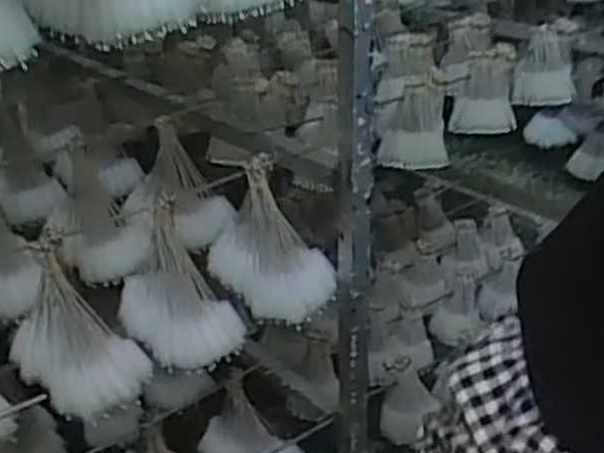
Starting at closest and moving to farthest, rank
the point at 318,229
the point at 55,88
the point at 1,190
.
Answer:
the point at 1,190 < the point at 55,88 < the point at 318,229

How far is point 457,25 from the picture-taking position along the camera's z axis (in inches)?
56.02

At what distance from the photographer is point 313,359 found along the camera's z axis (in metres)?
1.28

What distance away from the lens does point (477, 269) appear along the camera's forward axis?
1.51m

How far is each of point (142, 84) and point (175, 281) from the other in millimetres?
447

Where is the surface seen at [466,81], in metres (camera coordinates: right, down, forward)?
(0.264, -0.233, 1.293)

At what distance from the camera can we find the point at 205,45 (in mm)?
1406

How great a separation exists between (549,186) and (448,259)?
89.1cm

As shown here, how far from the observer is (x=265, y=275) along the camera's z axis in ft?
3.31

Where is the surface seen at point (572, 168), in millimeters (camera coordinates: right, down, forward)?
(769, -164, 2295)

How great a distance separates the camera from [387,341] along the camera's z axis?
1.36 metres

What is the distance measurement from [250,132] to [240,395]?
43.2cm

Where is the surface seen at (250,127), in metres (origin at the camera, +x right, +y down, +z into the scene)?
(-0.072, -0.138, 1.105)

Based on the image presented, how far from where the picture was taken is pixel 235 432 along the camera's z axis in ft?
4.24

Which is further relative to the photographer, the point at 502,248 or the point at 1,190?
the point at 502,248

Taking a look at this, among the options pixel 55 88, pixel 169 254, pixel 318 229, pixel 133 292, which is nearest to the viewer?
pixel 169 254

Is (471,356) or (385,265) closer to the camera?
(471,356)

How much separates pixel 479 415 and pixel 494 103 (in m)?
1.02

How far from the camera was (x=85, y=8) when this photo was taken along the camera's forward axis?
0.73 metres

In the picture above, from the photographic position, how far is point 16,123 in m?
1.28

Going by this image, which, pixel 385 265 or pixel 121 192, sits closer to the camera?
pixel 121 192

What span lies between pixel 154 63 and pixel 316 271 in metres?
0.55

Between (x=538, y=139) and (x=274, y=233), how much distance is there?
1.59 meters
